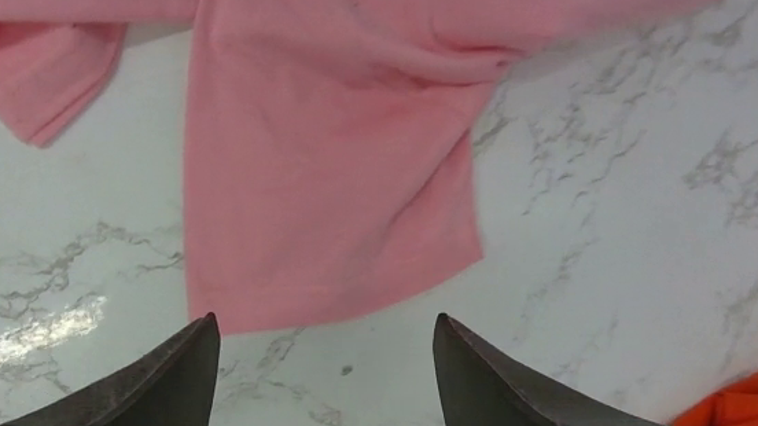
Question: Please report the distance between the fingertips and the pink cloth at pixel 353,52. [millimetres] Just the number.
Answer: 173

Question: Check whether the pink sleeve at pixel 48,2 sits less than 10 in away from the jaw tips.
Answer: yep

